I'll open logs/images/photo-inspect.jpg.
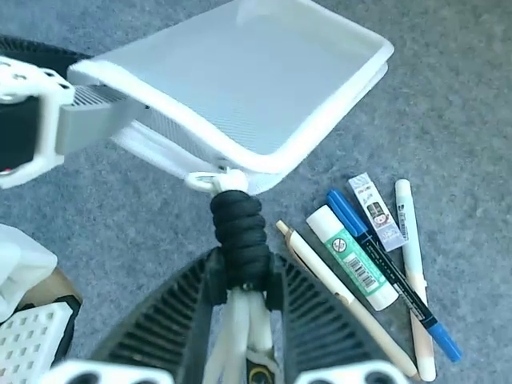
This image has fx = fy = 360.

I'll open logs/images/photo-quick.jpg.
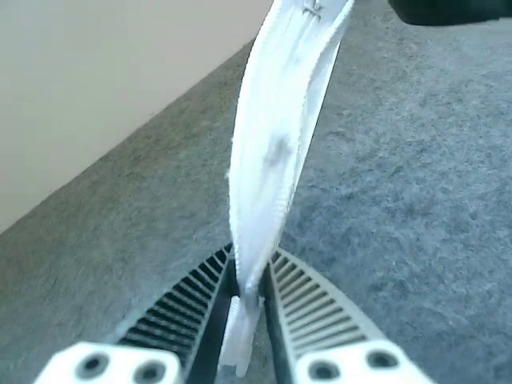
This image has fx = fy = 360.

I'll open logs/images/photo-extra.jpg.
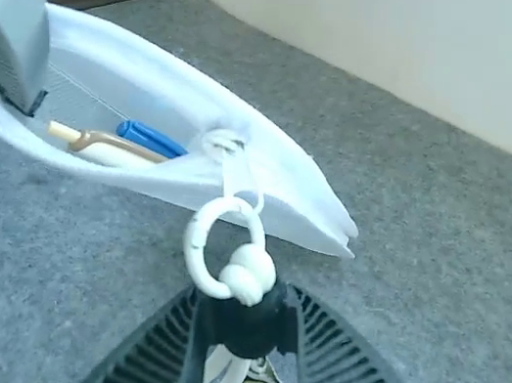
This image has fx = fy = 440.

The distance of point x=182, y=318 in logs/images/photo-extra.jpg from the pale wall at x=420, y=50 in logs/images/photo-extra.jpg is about 15.9in.
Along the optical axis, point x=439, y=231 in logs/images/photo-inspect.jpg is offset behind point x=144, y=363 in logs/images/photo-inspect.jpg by 7.9in.
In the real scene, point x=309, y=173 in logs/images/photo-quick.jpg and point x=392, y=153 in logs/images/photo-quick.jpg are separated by 2.9in, point to point.
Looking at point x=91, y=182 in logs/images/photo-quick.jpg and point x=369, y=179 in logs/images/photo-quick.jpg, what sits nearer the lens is point x=369, y=179 in logs/images/photo-quick.jpg.
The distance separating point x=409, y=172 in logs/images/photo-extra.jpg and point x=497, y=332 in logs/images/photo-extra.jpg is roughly 6.2in.
